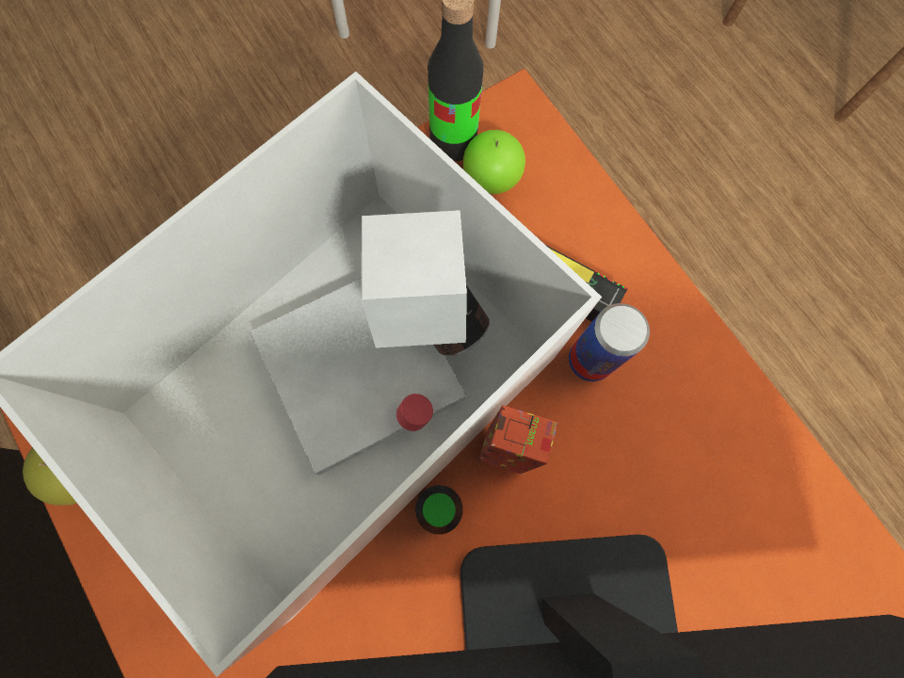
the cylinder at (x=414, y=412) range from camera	63.6cm
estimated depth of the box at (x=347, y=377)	67.3cm
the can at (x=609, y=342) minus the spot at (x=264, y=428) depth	-10.3cm
